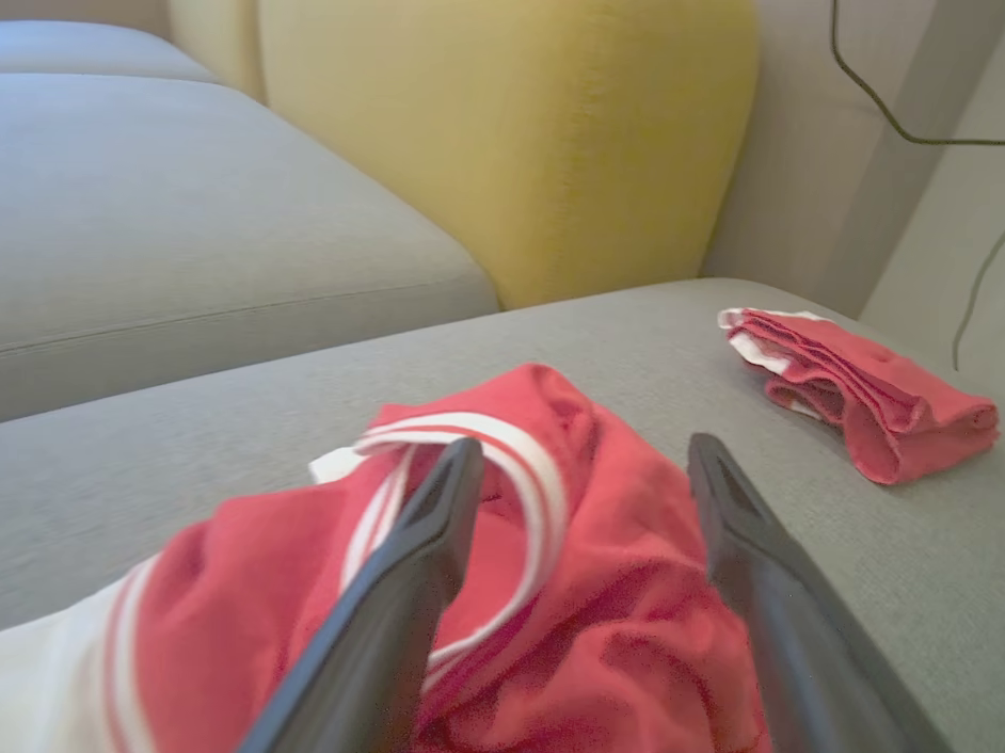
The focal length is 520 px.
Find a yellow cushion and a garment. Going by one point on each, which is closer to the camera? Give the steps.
Yellow cushion: pixel (540, 115), depth ≈ 52.5 cm
Garment: pixel (914, 425), depth ≈ 28.7 cm
Compare the depths: 28.7 < 52.5
Answer: garment
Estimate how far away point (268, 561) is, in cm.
13.9
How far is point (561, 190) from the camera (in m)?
0.55
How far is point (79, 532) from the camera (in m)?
0.19
